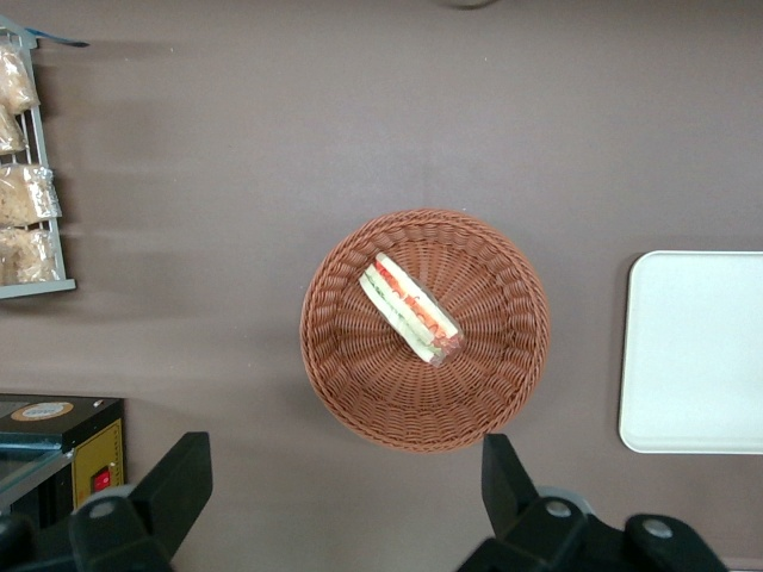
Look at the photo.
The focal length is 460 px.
To describe the basket seen at (347, 381) compared to the sandwich in real life, which word is inaccurate, bigger or smaller?
Options: bigger | smaller
smaller
Which would leave less of the scene visible when the robot holds it up to its camera, the sandwich or the basket seen at (347, 381)?
Options: the sandwich | the basket
the basket
